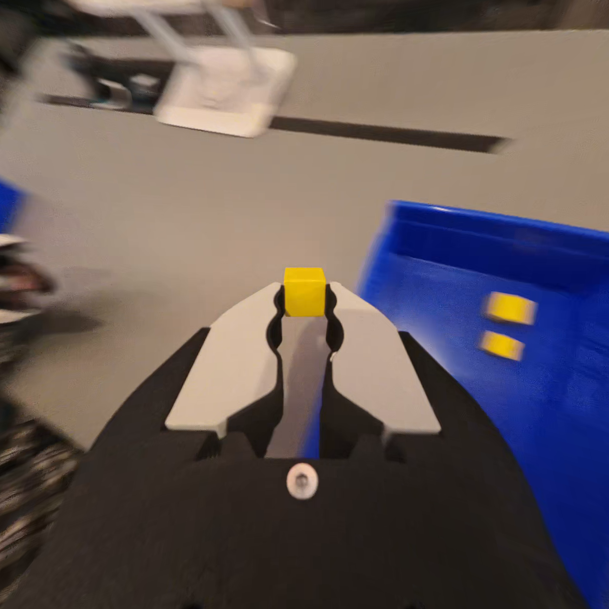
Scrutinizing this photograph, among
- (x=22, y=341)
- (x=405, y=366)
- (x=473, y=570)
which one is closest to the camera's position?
(x=473, y=570)

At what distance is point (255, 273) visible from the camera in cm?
37.9

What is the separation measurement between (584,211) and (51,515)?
78.4 centimetres

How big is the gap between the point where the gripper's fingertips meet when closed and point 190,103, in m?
0.530

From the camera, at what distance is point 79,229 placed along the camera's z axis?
1.604ft

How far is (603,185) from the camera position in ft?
0.939

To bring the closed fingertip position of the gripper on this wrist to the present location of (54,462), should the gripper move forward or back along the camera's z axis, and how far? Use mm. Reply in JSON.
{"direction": "forward", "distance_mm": 271}

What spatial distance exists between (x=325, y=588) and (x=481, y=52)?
1.806ft

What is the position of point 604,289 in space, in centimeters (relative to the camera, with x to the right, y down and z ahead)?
(27.2, -1.3, 23.1)

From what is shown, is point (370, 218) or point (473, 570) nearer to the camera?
point (473, 570)

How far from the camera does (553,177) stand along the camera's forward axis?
300 millimetres

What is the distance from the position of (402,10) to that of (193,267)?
126.0 centimetres

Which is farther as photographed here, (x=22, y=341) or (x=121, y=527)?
(x=22, y=341)

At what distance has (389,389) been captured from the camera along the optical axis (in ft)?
0.236

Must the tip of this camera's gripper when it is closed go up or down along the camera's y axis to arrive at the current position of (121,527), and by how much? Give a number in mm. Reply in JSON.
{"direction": "down", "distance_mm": 47}

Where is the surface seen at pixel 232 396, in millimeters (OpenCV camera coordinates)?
(-20, 25, 69)

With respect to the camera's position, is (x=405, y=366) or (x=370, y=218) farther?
(x=370, y=218)

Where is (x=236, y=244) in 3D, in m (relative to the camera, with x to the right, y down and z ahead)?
(-0.105, -0.093, 0.395)

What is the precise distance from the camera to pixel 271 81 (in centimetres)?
43.1

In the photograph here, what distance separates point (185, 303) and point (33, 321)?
0.327 meters

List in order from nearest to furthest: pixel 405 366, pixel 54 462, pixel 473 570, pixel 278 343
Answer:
1. pixel 473 570
2. pixel 405 366
3. pixel 278 343
4. pixel 54 462

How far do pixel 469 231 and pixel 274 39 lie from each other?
19.54 inches

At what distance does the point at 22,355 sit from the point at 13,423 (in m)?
0.135

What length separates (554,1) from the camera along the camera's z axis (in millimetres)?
1074

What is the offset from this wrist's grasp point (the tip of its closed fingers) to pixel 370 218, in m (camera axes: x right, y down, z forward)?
(0.090, -0.108, 0.205)

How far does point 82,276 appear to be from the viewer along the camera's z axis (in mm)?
465

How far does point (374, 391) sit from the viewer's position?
7.1 cm
